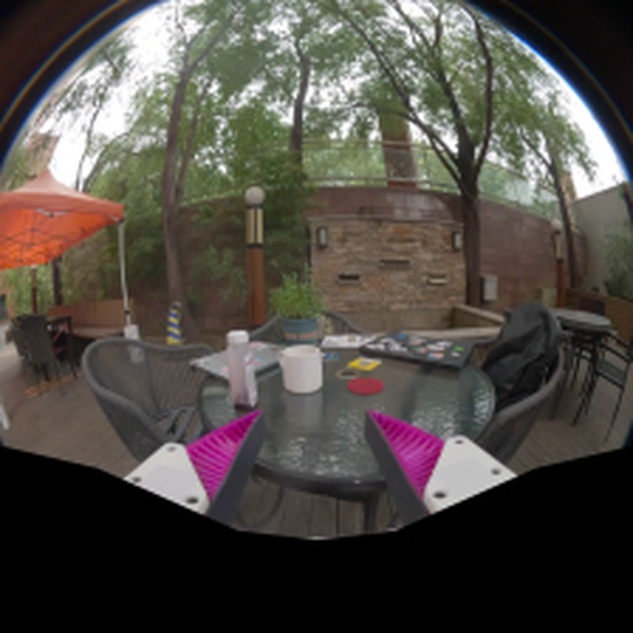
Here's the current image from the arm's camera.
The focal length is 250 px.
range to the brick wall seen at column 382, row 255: 3.57 m.
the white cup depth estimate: 0.56 m.
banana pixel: Not in view.
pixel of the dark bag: column 521, row 351
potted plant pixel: column 295, row 298
